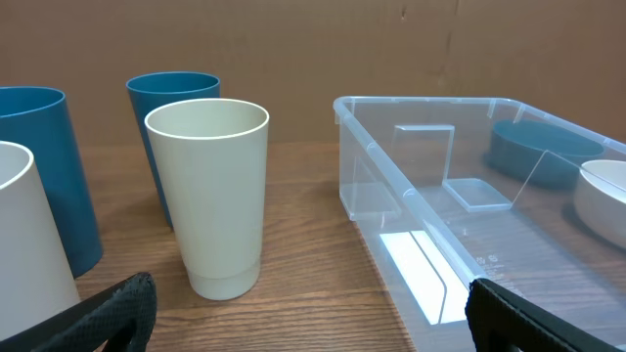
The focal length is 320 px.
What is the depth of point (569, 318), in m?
0.294
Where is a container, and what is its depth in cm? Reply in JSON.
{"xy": [464, 218], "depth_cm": 42.3}
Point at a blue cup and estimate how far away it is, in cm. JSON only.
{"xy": [35, 125], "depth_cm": 23.2}
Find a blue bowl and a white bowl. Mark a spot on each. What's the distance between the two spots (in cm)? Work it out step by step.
Blue bowl: pixel (522, 138), depth: about 43.4 cm
White bowl: pixel (601, 186), depth: about 33.6 cm
Difference across the image: about 6.6 cm
Depth difference = 43.4 - 33.6 = 9.8 cm
Distance = sqrt(difference across the image^2 + depth difference^2) = sqrt(6.6^2 + 9.8^2) = 11.8 cm
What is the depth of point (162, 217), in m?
0.397
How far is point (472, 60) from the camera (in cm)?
60.5
